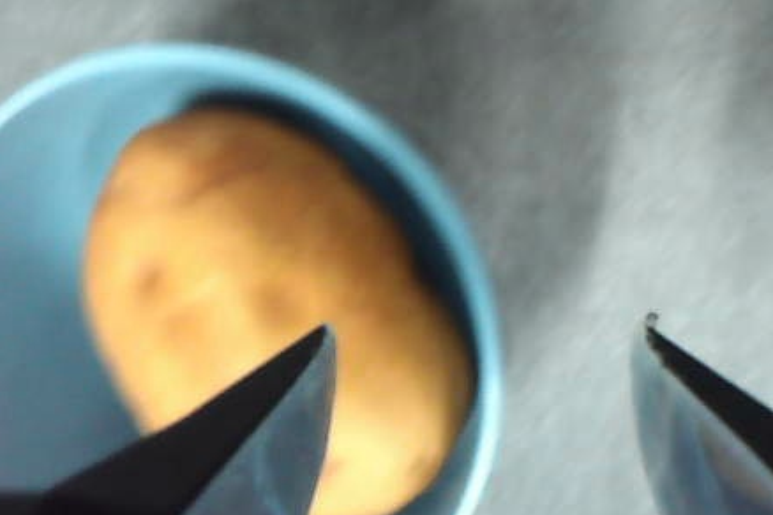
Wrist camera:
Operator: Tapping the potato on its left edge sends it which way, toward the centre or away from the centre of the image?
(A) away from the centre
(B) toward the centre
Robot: B
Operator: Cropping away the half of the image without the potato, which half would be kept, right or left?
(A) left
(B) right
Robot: A
